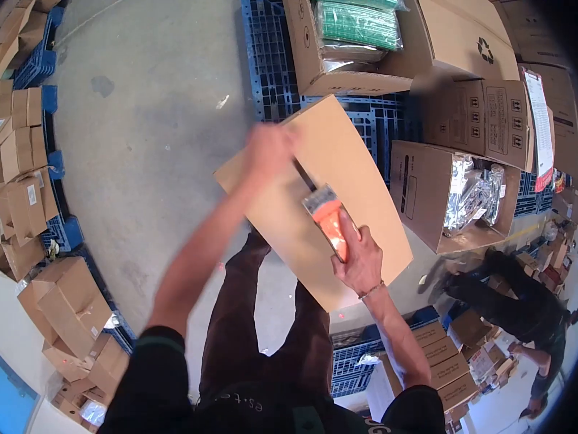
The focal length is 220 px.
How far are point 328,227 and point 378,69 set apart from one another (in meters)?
0.69

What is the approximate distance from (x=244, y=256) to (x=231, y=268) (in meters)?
0.08

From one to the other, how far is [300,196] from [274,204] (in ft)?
0.19

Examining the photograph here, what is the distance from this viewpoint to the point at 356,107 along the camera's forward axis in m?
0.92

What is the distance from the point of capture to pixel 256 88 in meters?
0.72

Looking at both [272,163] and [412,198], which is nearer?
[272,163]

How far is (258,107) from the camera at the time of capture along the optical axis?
745 millimetres

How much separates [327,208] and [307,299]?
1.881ft

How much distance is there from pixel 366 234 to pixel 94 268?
1713 millimetres

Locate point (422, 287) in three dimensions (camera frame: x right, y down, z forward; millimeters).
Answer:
(1011, 515, 1385)

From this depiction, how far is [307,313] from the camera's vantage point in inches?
28.60

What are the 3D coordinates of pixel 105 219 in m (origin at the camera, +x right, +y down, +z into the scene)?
(-1.085, 0.008, 0.989)

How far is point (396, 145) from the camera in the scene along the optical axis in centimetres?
80.2

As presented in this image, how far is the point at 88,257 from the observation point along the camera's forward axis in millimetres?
1051

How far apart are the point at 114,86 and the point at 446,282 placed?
236.3cm

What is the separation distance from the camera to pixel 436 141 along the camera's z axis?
0.74 m

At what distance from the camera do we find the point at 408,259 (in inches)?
22.91

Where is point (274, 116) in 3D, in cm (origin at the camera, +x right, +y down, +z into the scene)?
(-4.6, -37.3, 77.2)

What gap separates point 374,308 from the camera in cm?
36.1
